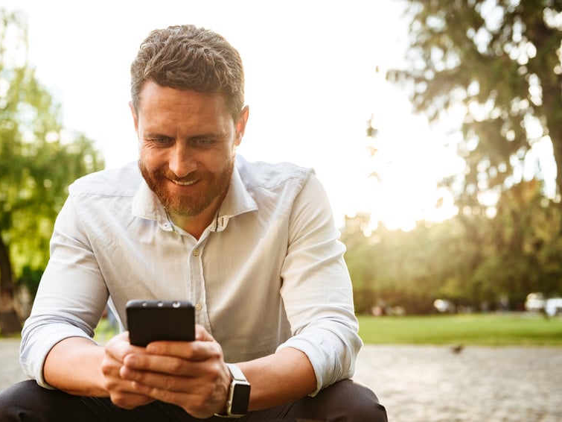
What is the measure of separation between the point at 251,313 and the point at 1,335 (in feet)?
75.4

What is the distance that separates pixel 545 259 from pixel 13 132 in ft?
52.1

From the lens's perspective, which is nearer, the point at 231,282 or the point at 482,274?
the point at 231,282

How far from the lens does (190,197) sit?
227cm

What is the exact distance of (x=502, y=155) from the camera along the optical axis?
1521 centimetres

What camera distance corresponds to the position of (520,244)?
1727 centimetres

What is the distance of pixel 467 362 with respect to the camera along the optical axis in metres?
12.7

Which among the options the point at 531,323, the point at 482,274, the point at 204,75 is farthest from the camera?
the point at 531,323

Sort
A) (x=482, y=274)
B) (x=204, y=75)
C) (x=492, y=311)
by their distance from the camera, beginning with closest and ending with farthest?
1. (x=204, y=75)
2. (x=482, y=274)
3. (x=492, y=311)

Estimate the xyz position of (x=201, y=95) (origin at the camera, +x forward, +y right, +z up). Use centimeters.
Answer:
(217, -26, 38)

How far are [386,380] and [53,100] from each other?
15.4 metres

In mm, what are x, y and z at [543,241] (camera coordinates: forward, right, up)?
(17832, 7028, -826)

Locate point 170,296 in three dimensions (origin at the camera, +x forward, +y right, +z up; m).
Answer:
(2.35, -0.39, -0.30)

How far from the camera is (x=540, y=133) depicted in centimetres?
1532

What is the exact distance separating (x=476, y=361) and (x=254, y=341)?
11.4 metres

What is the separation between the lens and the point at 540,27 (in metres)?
15.4

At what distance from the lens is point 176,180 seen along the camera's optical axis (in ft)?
7.37

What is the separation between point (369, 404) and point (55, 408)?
0.94m

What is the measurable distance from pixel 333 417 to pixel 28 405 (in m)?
0.89

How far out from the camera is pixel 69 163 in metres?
21.1

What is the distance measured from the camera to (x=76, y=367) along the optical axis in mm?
1933

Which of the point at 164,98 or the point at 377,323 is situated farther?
the point at 377,323

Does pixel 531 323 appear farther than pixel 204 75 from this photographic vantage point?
Yes
